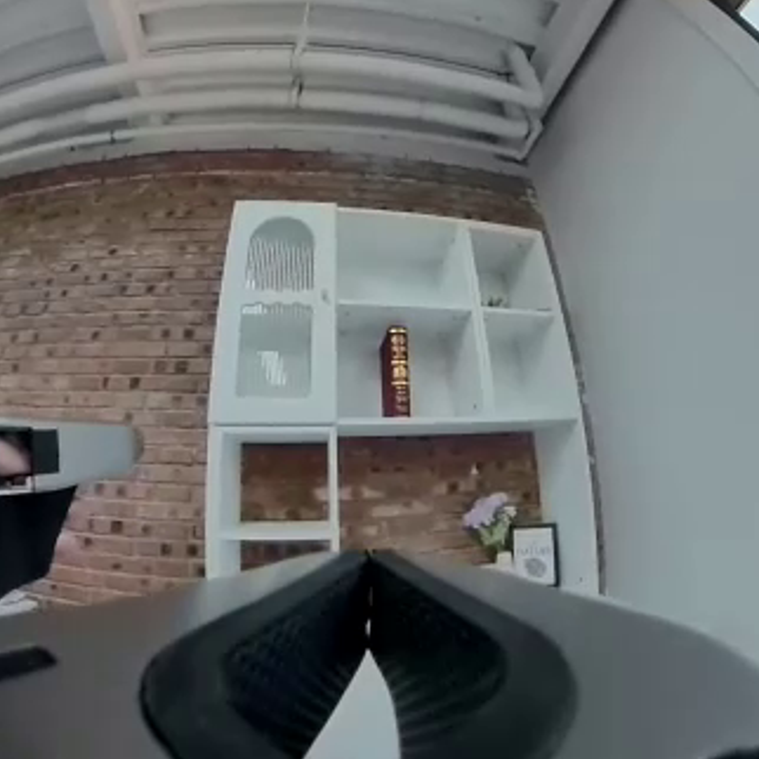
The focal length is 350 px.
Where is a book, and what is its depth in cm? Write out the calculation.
Pixel: (397, 371)
Opposite edges: (393, 326), (397, 415)
Span in pixels = √((397 − 393)² + (415 − 326)²) = 89 px
Real span ≈ 25.1 cm
Distance from the camera = focal length × real span ÷ span in pixels = 350 × 25.1 ÷ 89 = 98.7 cm
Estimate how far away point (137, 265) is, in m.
1.19
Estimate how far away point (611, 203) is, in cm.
107.4
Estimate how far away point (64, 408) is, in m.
1.01
